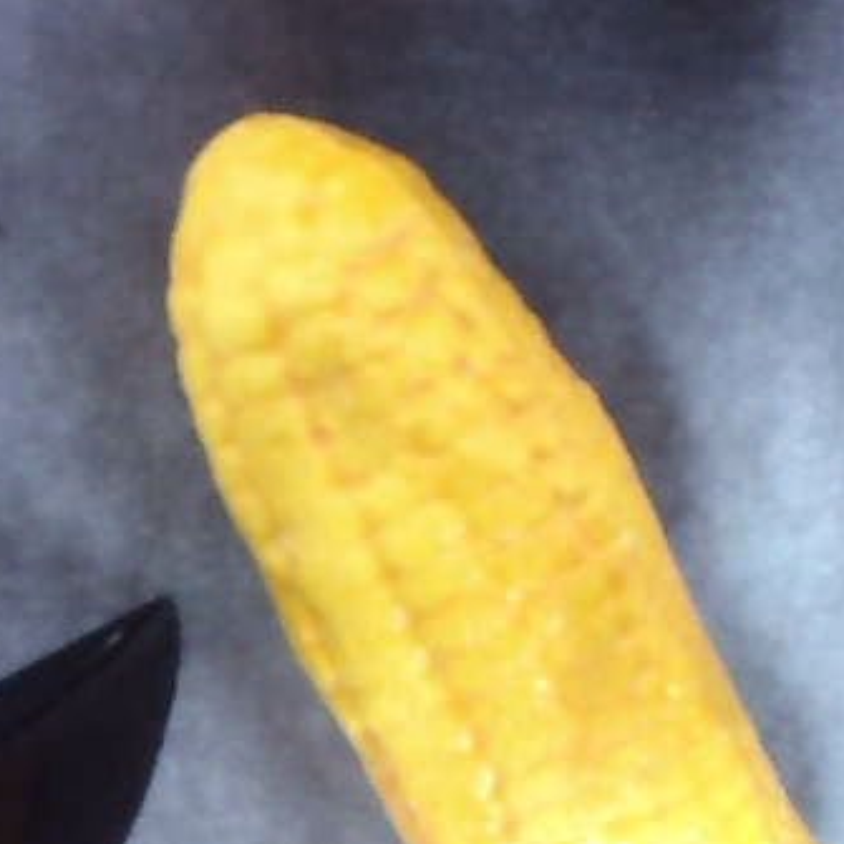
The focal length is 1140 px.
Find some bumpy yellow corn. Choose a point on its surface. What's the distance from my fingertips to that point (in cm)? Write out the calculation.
Where the fingertips would meet: at (564, 631), depth ≈ 13.3 cm
Bumpy yellow corn: at (432, 487), depth ≈ 10.1 cm
Ahead = object depth − fingertip depth = 10.1 − 13.3 = -3.2 cm
Right of the fingertips ≈ -1.2 cm
Down from the fingertips ≈ -1.9 cm
Straight-line distance = √(ahead² + right² + down²) = √((-3.2)² + (-1.2)² + (-1.9)²) = 3.9 cm
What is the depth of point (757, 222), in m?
0.141
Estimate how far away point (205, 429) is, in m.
0.107
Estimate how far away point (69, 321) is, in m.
0.125
